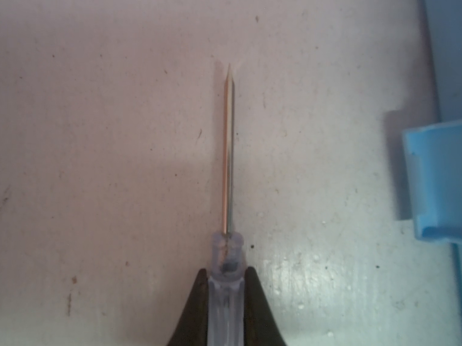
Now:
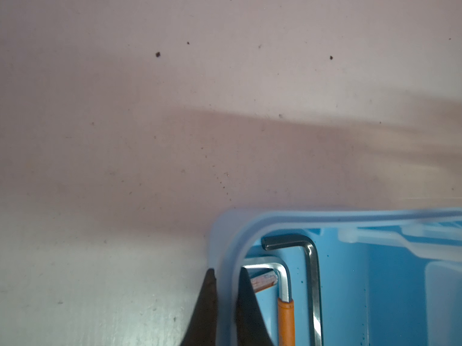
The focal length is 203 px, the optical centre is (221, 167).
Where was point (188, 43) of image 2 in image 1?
out of view
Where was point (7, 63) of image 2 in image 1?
out of view
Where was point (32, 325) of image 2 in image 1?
[66, 9]
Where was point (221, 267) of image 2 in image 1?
moved
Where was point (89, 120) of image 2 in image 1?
out of view
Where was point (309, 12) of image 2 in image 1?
out of view
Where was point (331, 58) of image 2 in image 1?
out of view
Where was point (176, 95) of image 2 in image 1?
out of view
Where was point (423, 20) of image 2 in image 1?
out of view
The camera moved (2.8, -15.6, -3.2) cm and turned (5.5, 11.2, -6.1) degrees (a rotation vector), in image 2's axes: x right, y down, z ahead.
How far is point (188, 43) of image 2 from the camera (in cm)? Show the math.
Match in image 1: out of view, so can't triangulate
Estimated depth ≈ 15.1 cm
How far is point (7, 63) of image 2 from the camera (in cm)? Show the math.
Match in image 1: out of view, so can't triangulate
Estimated depth ≈ 12.3 cm
